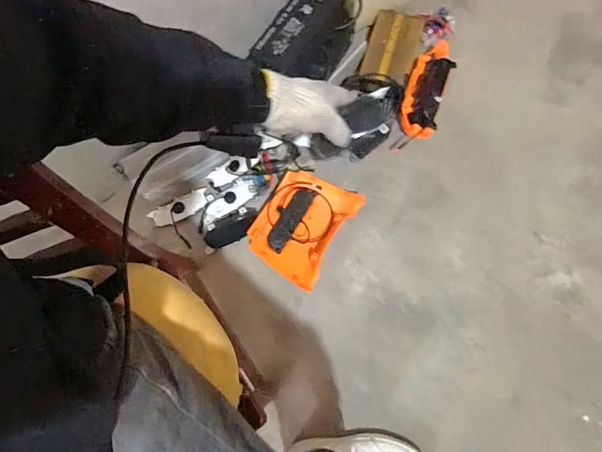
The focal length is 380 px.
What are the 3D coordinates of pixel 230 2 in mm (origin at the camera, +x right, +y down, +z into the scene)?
(-136, -431, 732)

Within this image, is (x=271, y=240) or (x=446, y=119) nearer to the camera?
(x=271, y=240)

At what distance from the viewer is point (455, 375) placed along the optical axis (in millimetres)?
790

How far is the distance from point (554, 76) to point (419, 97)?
36.8 centimetres

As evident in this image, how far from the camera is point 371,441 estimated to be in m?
0.723

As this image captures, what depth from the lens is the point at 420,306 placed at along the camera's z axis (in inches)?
32.48

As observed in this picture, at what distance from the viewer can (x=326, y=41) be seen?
823 mm

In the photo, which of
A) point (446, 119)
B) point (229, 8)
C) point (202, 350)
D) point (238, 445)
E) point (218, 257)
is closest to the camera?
point (238, 445)

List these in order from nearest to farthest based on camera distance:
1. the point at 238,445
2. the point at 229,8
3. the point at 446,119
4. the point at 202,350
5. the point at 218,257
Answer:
the point at 238,445 < the point at 202,350 < the point at 229,8 < the point at 218,257 < the point at 446,119

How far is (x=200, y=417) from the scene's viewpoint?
1.097 feet

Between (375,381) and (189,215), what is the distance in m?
0.545

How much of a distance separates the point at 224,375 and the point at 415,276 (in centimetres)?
53.3

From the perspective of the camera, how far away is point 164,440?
11.98 inches

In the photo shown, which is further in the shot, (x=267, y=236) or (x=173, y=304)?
(x=267, y=236)

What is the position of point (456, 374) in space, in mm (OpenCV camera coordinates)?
(324, 309, 789)

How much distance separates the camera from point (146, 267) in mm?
499

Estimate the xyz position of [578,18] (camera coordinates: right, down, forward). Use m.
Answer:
(0.734, -0.548, 1.003)

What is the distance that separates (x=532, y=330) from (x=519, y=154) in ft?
1.360

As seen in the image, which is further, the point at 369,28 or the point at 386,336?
the point at 369,28

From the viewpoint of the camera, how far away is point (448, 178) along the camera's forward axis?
0.916 meters

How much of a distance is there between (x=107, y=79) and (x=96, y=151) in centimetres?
54.4

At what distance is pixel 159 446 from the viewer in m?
0.301

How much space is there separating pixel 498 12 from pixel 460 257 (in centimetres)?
69.2
